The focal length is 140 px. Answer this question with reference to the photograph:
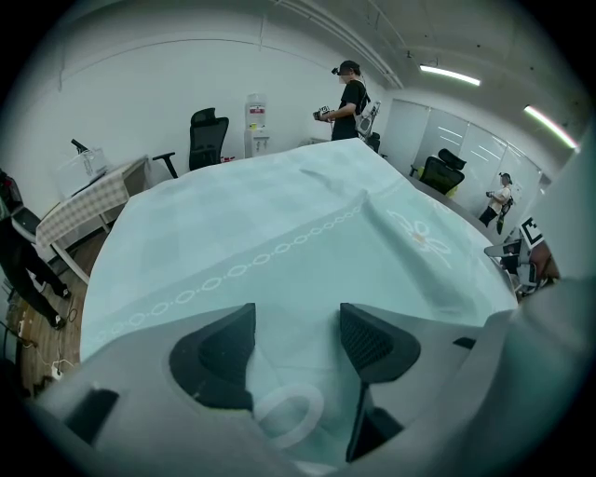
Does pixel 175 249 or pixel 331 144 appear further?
pixel 331 144

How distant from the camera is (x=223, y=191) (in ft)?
0.816

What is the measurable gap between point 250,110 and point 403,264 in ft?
7.056

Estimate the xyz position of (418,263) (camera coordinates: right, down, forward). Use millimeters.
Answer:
(175, 40, 164)

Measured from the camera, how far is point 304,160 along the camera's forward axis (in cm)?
38.9

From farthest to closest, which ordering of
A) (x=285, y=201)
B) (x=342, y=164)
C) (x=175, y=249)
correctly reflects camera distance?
1. (x=342, y=164)
2. (x=285, y=201)
3. (x=175, y=249)

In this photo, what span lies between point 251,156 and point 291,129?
88.7 centimetres

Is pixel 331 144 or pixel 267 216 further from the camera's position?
pixel 331 144

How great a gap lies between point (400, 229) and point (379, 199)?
0.354 ft

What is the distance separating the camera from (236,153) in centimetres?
174.9

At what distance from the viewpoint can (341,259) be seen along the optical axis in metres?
0.173

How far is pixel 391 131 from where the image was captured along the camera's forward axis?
2990mm

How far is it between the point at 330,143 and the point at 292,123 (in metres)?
2.138

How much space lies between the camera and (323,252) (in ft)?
0.583

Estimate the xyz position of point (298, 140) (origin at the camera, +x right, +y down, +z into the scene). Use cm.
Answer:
(2.7, -168.6, 220.1)

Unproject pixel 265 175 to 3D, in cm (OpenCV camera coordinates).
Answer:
(-7.2, -14.0, 30.8)

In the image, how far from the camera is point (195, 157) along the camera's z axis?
1.105 metres

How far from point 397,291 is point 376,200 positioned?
20.8 cm

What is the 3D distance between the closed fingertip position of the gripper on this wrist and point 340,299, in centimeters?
5.0

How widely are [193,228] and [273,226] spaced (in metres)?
0.121

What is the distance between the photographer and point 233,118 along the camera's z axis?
142.9 cm

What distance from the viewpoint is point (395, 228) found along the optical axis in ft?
0.698

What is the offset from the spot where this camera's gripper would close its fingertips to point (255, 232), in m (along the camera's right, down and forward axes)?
(-0.065, -0.058, 0.080)

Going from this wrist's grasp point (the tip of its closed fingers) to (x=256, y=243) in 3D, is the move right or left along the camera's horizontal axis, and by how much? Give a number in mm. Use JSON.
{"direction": "left", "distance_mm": 60}

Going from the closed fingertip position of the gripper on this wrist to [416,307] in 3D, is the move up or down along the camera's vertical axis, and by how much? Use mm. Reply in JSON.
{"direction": "down", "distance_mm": 39}

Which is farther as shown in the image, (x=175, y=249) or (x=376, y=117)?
(x=376, y=117)

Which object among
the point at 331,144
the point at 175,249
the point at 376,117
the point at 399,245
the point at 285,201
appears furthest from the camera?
the point at 376,117
